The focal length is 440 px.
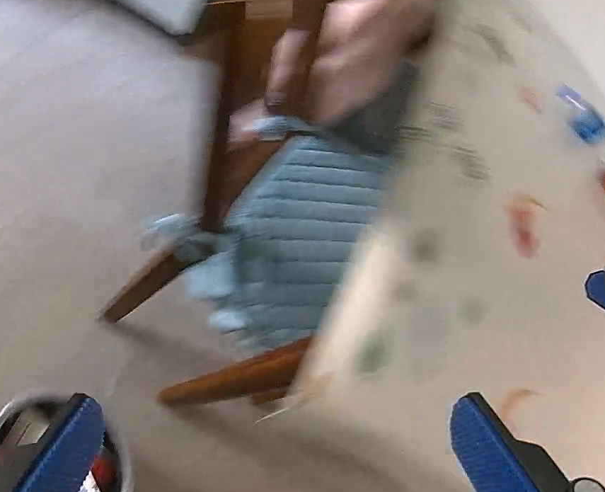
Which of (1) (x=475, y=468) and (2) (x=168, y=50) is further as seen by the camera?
(2) (x=168, y=50)

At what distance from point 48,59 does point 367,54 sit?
2.969 feet

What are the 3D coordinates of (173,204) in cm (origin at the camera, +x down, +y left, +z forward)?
(-10.2, 30.8, 101.0)

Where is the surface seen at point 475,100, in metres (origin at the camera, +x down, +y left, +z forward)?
(-0.169, -0.198, 0.455)

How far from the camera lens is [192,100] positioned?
118.0 centimetres

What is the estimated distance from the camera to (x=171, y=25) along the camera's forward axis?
1.138 metres

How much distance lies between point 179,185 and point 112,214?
0.190 meters

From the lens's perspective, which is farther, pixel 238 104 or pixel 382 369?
pixel 238 104

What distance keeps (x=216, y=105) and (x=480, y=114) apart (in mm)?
287

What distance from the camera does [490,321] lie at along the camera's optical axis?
0.336 m

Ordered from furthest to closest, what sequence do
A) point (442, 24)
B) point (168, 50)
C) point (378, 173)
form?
1. point (168, 50)
2. point (378, 173)
3. point (442, 24)

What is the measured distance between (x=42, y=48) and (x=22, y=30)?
0.115m

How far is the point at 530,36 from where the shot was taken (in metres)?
0.880

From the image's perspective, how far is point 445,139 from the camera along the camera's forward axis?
15.28 inches

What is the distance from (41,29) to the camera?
3.305 feet

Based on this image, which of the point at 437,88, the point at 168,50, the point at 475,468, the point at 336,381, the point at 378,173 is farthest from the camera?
the point at 168,50

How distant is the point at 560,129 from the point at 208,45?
1.106 metres

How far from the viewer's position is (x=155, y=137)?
1063mm

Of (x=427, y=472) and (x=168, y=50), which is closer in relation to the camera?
(x=427, y=472)

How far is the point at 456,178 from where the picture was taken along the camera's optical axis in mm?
377

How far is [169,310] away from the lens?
2.964ft

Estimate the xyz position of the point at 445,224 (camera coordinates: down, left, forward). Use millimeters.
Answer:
(-19, -119, 349)

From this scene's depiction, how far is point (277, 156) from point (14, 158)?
64.3 centimetres
